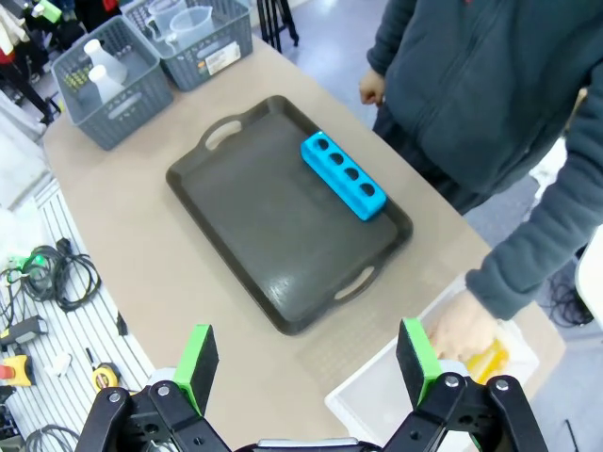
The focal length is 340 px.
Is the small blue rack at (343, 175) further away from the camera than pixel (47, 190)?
No
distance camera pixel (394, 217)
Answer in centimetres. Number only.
58.1
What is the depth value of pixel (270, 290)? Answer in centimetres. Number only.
55.9
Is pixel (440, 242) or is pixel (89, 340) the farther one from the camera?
pixel (89, 340)
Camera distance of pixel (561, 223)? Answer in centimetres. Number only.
34.5
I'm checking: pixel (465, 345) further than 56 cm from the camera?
No
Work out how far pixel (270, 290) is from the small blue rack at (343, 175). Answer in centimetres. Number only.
22.4
